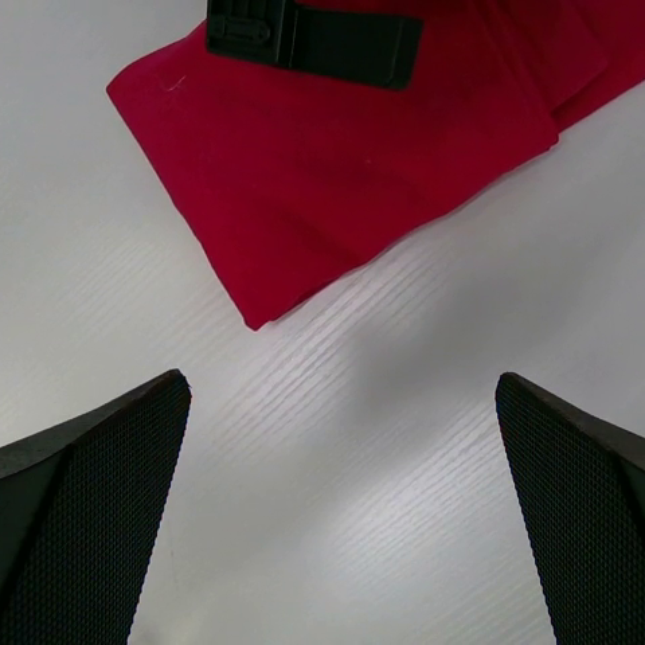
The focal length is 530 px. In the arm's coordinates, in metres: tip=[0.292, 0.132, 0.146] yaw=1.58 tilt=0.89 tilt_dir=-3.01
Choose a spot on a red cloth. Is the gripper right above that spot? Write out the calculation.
Red cloth: pixel (297, 175)
Spot straight below the gripper: (379, 357)
Error right in the picture ≈ -0.041 m
Error up in the picture ≈ 0.093 m
Picture right, in the arm's axes = (cos(yaw), sin(yaw)) = (cos(1.58), sin(1.58)) = (-0.009, 1.000)
Picture up, in the arm's axes = (-sin(yaw), cos(yaw)) = (-1.000, -0.009)
Move = error right * picture right + error up * picture up = -0.041 * (-0.009, 1.000) + 0.093 * (-1.000, -0.009) = (-0.093, -0.042) m
Target = tip + move = (0.292, 0.132) + (-0.093, -0.042) = (0.199, 0.090) m
Length of the move = sqrt((-0.093)^2 + (-0.042)^2) = 0.102 m
Lined up (within 0.02 m)? 0.102 >= 0.02, so no
